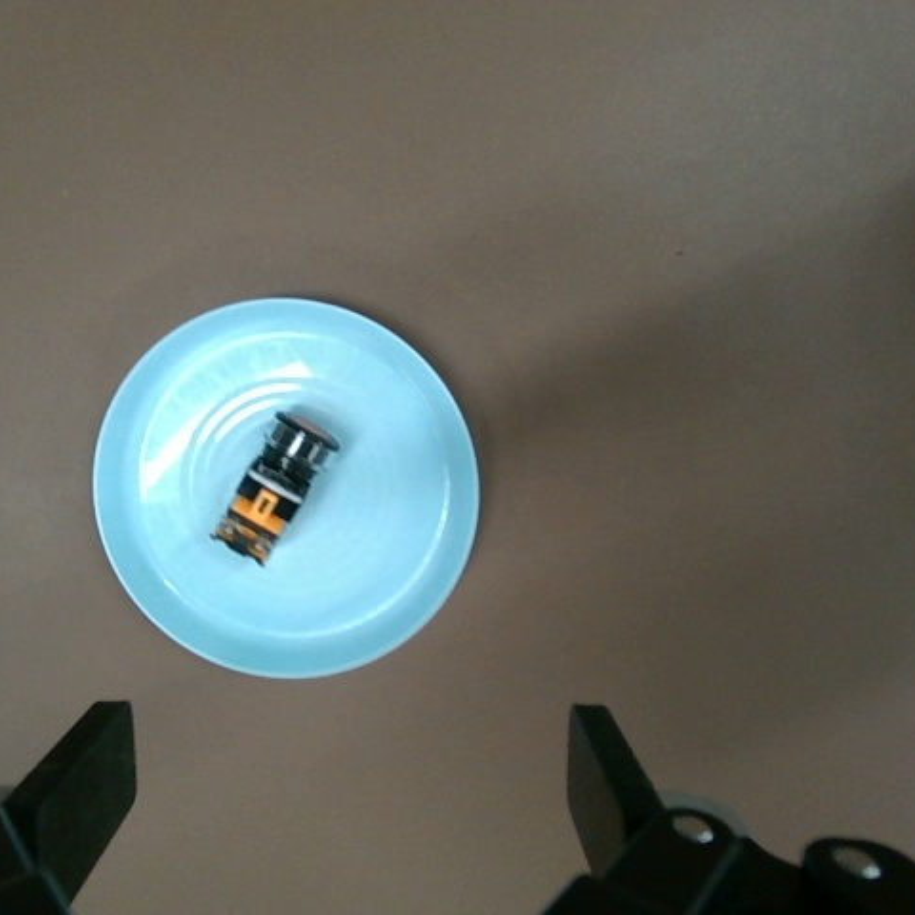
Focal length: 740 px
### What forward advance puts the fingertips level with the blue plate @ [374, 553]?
Approximately 0.208 metres.

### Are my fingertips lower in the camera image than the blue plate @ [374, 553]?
Yes.

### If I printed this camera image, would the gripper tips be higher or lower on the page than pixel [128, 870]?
Higher.

